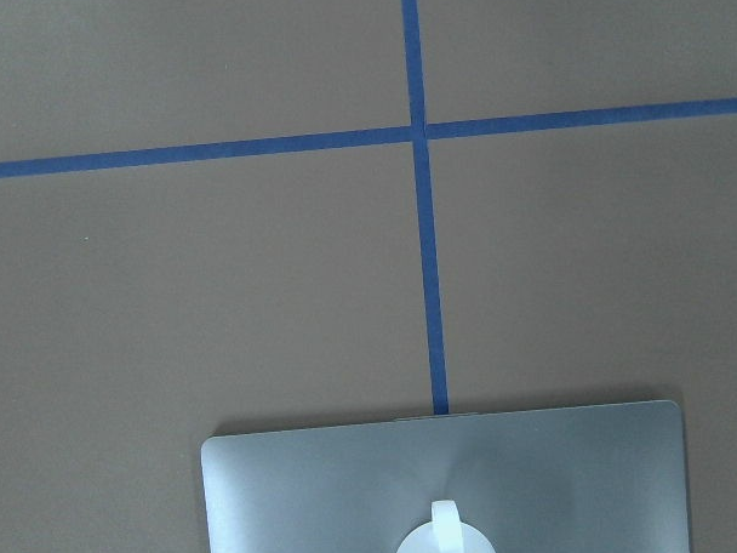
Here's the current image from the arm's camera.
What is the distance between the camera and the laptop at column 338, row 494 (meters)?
0.362 m.

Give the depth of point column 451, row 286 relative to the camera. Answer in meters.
0.368 m.

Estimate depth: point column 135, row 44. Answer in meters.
0.363 m.

